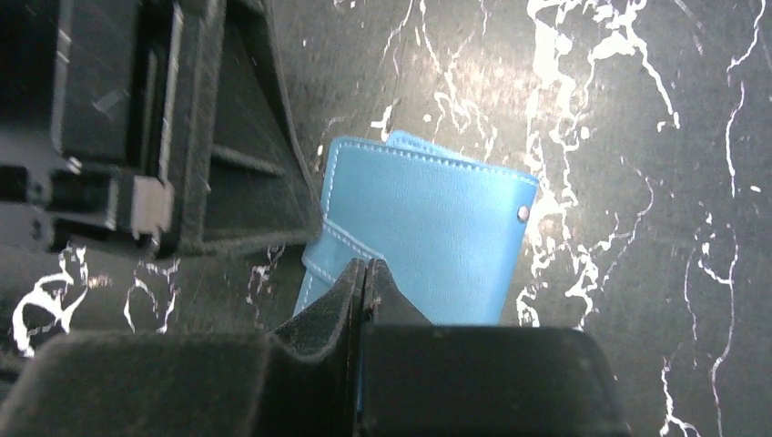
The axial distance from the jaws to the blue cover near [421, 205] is 0.8 inches.
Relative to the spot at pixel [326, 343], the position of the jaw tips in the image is higher.
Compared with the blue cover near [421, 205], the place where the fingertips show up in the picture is lower.
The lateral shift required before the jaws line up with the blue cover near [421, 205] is 0.9 inches to the right.
